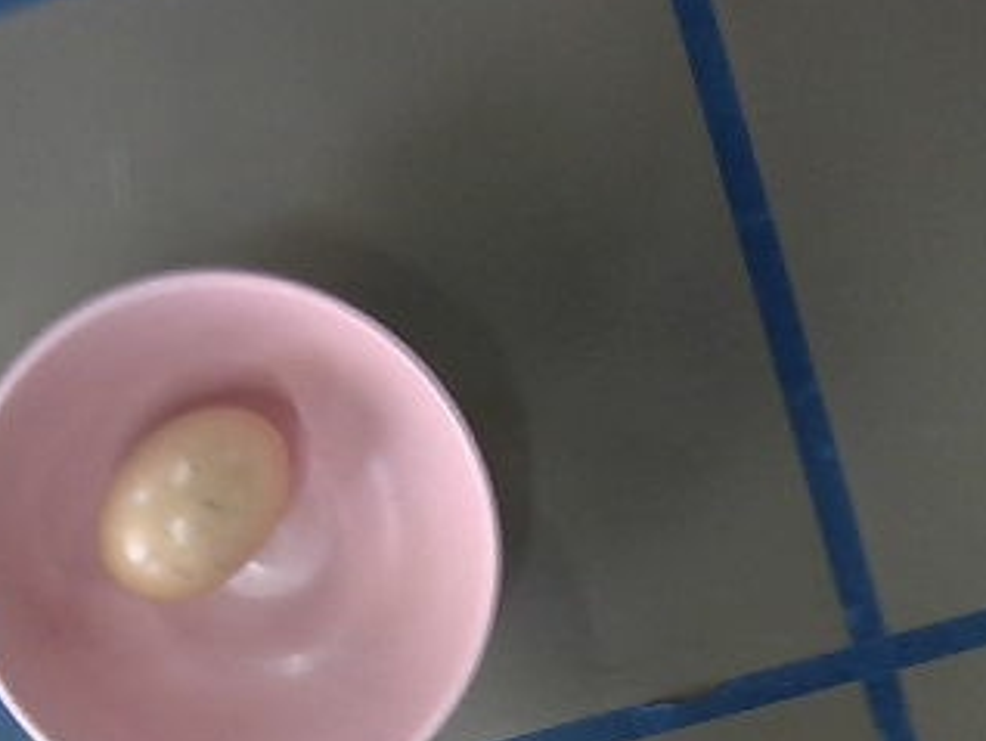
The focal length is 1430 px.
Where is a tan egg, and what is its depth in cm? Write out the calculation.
Pixel: (199, 494)
Opposite edges: (135, 590), (254, 412)
Apparent size = sqrt((254 - 135)^2 + (590 - 412)^2) = 214 px
Physical size ≈ 5.7 cm
Depth = focal length * physical size / apparent size = 1430 * 5.7 / 214 = 38.1 cm
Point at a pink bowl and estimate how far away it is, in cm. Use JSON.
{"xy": [255, 702], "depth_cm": 38.7}
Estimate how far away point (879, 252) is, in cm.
37.7
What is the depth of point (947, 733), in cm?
39.2
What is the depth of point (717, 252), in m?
0.381
